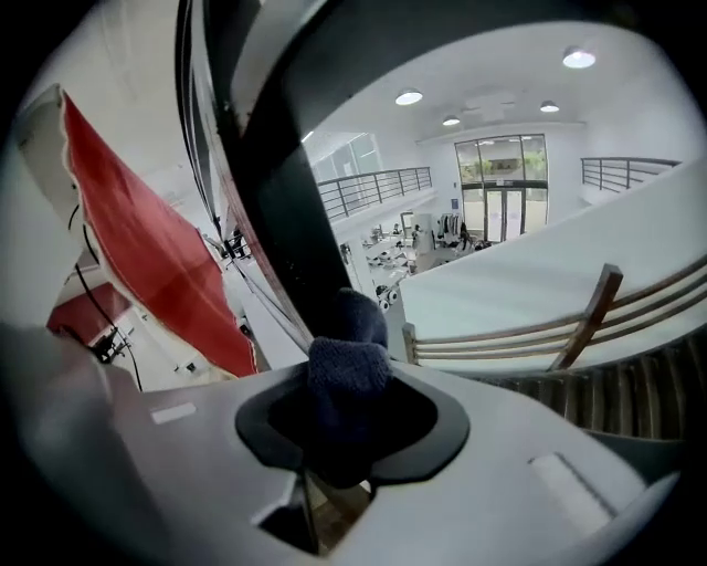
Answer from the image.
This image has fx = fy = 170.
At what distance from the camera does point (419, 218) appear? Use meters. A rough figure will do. 7.5 m.
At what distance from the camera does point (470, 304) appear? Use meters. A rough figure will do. 1.6 m.
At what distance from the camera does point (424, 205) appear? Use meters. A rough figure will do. 7.1 m.
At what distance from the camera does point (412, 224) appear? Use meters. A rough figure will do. 8.0 m.
